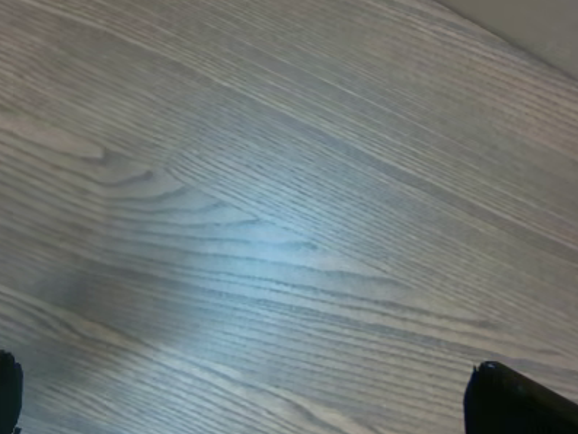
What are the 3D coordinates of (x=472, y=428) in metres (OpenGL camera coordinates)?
(0.037, -0.043, -0.098)

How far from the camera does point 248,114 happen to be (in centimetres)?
39.0

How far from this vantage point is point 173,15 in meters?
0.377

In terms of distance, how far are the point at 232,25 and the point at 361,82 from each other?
0.122m

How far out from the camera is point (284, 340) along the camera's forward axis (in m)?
0.386

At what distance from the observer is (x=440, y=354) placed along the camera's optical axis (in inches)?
16.77

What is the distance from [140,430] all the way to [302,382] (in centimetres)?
13.1

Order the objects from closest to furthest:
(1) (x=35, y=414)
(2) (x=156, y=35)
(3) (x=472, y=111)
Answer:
(1) (x=35, y=414)
(2) (x=156, y=35)
(3) (x=472, y=111)

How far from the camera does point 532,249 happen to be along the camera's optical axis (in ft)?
1.510

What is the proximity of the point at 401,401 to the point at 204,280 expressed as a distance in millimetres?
198

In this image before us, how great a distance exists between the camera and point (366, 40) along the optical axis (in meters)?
0.425

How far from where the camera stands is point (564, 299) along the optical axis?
46.7 centimetres

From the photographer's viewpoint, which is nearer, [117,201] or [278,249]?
[117,201]

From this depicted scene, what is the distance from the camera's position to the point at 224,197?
37.9 cm

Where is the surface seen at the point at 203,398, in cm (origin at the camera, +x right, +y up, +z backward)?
(-6.7, -14.1, -36.4)

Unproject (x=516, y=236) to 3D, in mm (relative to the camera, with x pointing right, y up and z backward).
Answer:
(209, -18, -456)

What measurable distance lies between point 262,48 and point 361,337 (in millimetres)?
257

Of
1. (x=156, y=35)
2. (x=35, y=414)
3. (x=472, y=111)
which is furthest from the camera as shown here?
(x=472, y=111)

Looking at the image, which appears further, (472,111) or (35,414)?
(472,111)

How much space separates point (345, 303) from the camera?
40.3 centimetres

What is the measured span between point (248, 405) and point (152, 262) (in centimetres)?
13.6

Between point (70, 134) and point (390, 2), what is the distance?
303mm
